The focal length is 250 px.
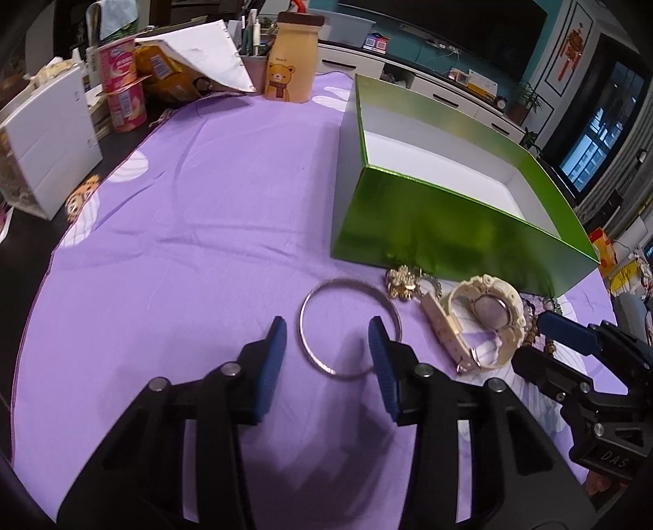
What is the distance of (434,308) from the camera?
0.472ft

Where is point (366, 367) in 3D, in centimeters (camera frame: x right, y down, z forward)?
(2.2, 6.0, 12.8)

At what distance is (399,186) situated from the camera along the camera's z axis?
4.43 inches

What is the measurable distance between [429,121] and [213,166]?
25.2cm

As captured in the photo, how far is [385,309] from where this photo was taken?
0.151m

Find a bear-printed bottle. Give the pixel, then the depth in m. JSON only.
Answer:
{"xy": [290, 61], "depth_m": 0.252}

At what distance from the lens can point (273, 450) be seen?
0.305ft

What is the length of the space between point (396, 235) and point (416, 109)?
0.209 metres

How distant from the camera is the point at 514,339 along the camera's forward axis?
0.415 ft

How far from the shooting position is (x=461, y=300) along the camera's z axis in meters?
0.168

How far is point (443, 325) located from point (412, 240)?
5.5cm

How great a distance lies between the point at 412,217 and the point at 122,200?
8.54 inches

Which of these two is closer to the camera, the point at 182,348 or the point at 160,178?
the point at 182,348

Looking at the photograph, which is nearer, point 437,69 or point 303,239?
point 303,239

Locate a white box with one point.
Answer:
(49, 143)

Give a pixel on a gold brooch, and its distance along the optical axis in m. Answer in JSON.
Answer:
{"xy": [402, 281], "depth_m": 0.154}

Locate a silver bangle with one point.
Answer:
(303,322)

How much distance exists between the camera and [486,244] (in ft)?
0.454

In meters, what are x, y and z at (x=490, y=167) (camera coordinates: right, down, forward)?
(0.241, -0.134, 0.294)

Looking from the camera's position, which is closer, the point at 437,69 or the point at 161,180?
the point at 161,180

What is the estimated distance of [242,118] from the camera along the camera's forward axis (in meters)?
0.251
